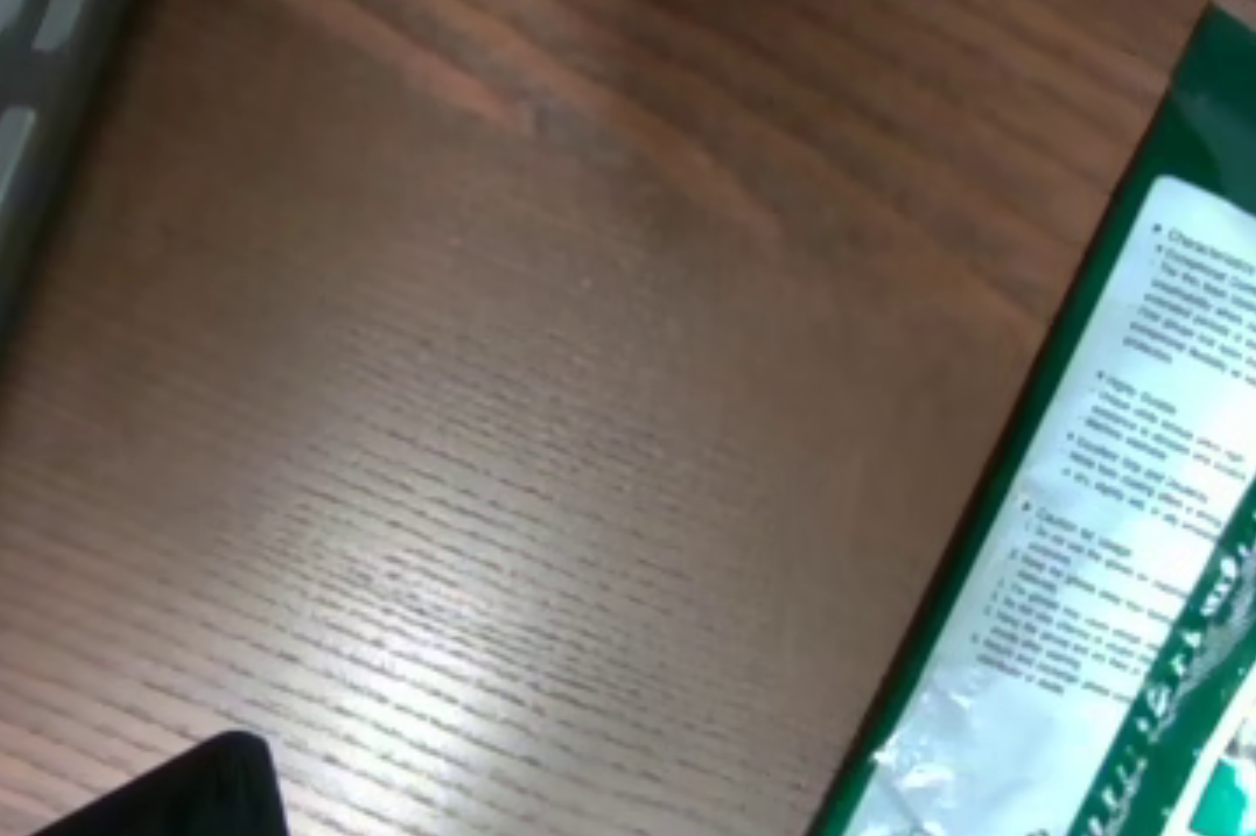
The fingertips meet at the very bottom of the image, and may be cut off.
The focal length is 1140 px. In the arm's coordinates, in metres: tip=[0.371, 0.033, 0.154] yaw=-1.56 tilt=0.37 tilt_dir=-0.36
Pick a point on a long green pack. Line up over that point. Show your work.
Long green pack: at (1247, 606)
Spot straight below the gripper: (677, 470)
Gap right in the picture ~ 0.128 m
Gap up in the picture ~ -0.030 m
Picture right, in the arm's axes = (cos(yaw), sin(yaw)) = (cos(-1.56), sin(-1.56)) = (0.011, -1.000)
Picture up, in the arm's axes = (-sin(yaw), cos(yaw)) = (1.000, 0.011)
Move = gap right * picture right + gap up * picture up = 0.128 * (0.011, -1.000) + (-0.030) * (1.000, 0.011) = (-0.029, -0.128) m
Goal = tip + move = (0.371, 0.033) + (-0.029, -0.128) = (0.342, -0.095) m
Distance to move = sqrt((-0.029)**2 + (-0.128)**2) = 0.131 m
Lined up before the move (within 0.02 m)? 0.131 >= 0.02, so no
